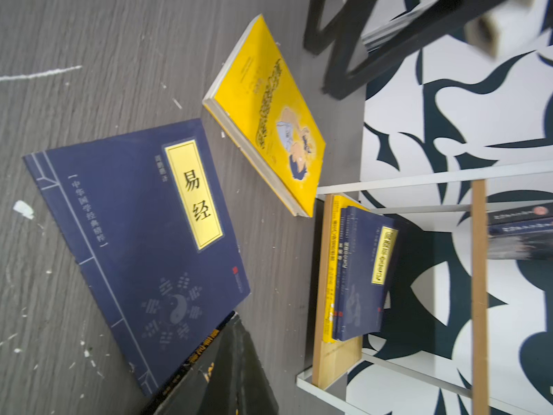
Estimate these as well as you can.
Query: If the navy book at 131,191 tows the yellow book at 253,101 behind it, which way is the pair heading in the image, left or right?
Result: Left
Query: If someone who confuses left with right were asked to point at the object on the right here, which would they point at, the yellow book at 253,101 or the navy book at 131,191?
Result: The navy book
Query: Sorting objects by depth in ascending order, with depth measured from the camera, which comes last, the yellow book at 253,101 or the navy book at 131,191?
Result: The yellow book
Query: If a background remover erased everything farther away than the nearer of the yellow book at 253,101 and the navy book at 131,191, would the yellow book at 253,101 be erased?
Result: Yes
